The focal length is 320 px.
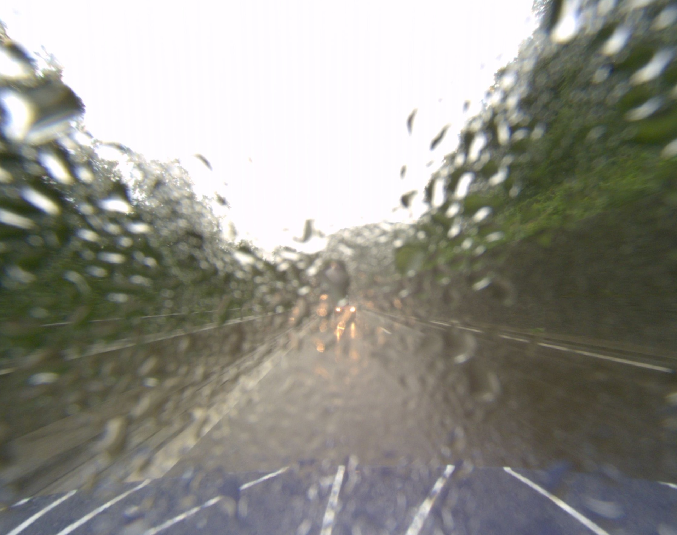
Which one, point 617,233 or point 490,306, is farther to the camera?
point 490,306

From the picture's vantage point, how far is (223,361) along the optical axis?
7.95m

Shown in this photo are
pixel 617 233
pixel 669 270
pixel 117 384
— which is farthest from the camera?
pixel 617 233

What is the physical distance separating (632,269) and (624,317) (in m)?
1.49

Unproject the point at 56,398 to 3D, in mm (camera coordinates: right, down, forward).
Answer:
(-3294, 1535, 3654)

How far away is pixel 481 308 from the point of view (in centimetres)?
1787

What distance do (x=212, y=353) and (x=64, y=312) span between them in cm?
586

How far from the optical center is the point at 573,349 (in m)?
9.32

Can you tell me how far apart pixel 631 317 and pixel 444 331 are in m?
8.04

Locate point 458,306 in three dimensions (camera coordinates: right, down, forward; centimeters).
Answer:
(816, 277, 2165)

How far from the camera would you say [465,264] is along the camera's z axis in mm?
23196

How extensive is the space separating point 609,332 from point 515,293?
19.6 ft

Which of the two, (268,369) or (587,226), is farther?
(587,226)

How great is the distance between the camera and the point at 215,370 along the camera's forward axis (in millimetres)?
6926

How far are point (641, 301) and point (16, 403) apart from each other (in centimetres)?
1272

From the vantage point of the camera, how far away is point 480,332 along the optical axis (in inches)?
583

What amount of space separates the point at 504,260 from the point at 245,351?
47.7ft

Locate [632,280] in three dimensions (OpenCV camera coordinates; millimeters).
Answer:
(8429, 392, 9155)

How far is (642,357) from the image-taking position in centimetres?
767

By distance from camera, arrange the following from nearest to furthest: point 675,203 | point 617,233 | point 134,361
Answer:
point 134,361 < point 675,203 < point 617,233

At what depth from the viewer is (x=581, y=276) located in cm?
1123

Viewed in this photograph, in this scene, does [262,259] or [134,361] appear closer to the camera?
[134,361]

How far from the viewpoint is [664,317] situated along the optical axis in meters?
7.76
